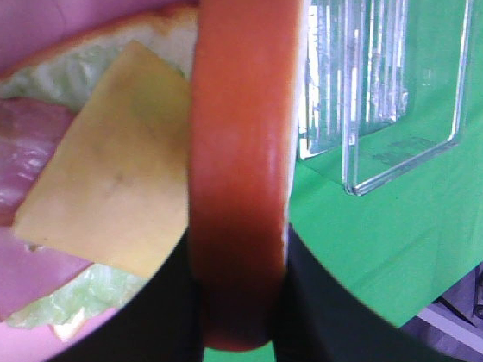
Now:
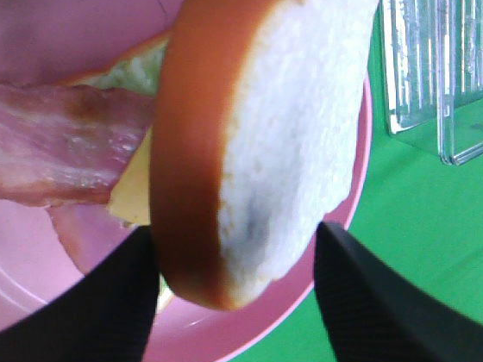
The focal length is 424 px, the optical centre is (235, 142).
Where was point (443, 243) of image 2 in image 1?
[342, 265]
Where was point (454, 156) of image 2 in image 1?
[356, 186]
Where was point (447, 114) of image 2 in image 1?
[352, 143]
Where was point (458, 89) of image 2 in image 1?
[363, 118]
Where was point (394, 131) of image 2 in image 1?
[303, 157]
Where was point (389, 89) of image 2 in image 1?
[300, 116]
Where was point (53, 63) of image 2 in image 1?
out of view
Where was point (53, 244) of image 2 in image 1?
out of view
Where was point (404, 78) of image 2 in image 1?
[315, 108]
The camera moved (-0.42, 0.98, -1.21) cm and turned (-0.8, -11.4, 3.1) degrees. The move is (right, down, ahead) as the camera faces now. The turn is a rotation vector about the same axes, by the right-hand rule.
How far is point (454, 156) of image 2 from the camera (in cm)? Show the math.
Same point in image 1: (356, 186)
Lens distortion: small
Without the rotation = (356, 186) rotated by (0.8, 11.4, -3.1) degrees = (456, 174)
Shift in y = 174 - 156 = 18 px
Pixels from centre = 174 - 142 = 32 px
Depth = (focal length × move down - pixels from centre × move ahead) / shift = (424 × 0.98 - 32 × (-1.21)) / 18 = (415.52 - (-38.72)) / 18 = 454.24 / 18 = 25.2 cm
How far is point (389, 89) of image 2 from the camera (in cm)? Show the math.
Same point in image 1: (300, 116)
Lens distortion: small
Without the rotation = (300, 116) rotated by (0.8, 11.4, -3.1) degrees = (389, 102)
Shift in y = 102 - 89 = 13 px
Pixels from centre = 102 - 142 = -40 px
Depth = (focal length × move down - pixels from centre × move ahead) / shift = (424 × 0.98 - (-40) × (-1.21)) / 13 = (415.52 - 48.4) / 13 = 367.12 / 13 = 28.2 cm
